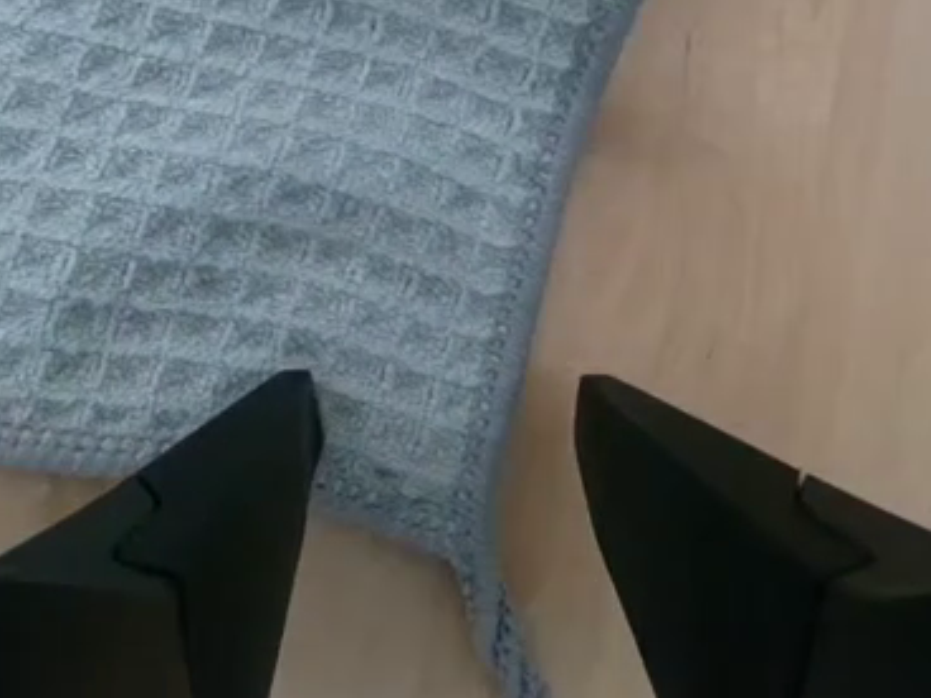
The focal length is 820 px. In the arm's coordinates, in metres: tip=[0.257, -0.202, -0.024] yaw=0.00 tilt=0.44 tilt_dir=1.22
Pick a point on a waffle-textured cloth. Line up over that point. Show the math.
Waffle-textured cloth: at (74, 107)
Where the gripper would land: (439, 415)
Error right in the picture ≈ -0.049 m
Error up in the picture ≈ 0.042 m
Picture right, in the arm's axes = (cos(yaw), sin(yaw)) = (cos(0.00), sin(0.00)) = (1.000, 0.000)
Picture up, in the arm's axes = (-sin(yaw), cos(yaw)) = (0.000, 1.000)
Move = error right * picture right + error up * picture up = -0.049 * (1.000, 0.000) + 0.042 * (0.000, 1.000) = (-0.049, 0.042) m
New position = tip + move = (0.257, -0.202) + (-0.049, 0.042) = (0.208, -0.160) m
Distance to move = sqrt((-0.049)^2 + 0.042^2) = 0.065 m
Already lined up (within 0.02 m)? 0.065 >= 0.02, so no
